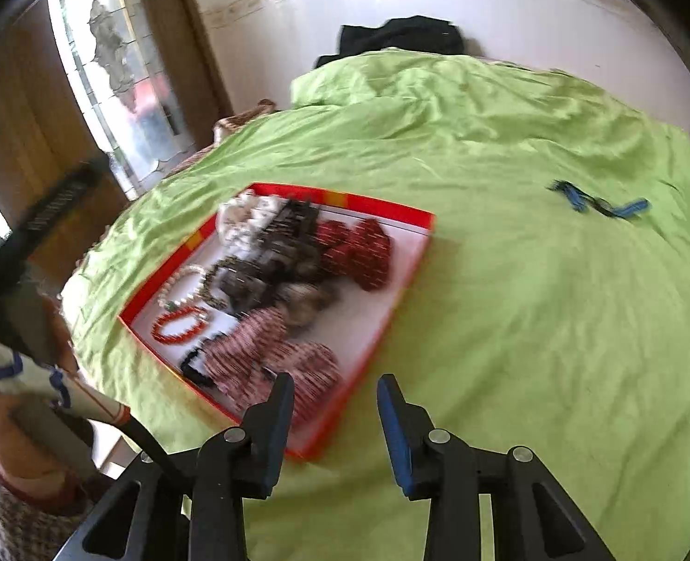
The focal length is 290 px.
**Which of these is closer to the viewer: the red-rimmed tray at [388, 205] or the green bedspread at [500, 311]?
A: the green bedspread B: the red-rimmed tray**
A: the green bedspread

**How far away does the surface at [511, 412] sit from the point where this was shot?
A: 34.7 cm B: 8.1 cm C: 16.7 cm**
C: 16.7 cm

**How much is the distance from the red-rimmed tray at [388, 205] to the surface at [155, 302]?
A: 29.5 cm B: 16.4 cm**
A: 29.5 cm

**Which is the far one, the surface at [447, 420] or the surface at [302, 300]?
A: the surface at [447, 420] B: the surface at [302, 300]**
B: the surface at [302, 300]

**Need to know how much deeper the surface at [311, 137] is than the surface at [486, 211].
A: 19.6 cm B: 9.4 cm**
A: 19.6 cm

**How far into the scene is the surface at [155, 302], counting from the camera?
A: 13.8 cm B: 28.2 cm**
B: 28.2 cm

